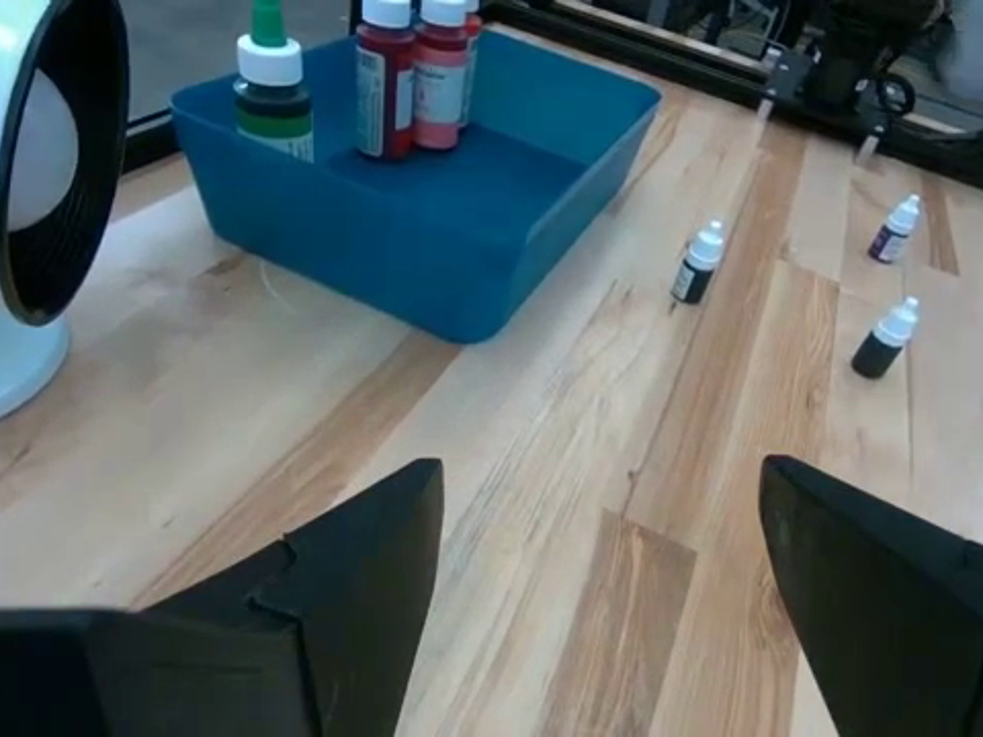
> With the camera looking straight north, which compass direction, east or west, leads from the red bottle @ (386, 37) toward the tiny white-capped bottle @ (703, 254)?
A) west
B) east
B
> In a left-right mirrored copy of the photo, which side of the tiny white-capped bottle @ (703, 254) is the red bottle @ (386, 37) on, right or left?
A) left
B) right
B
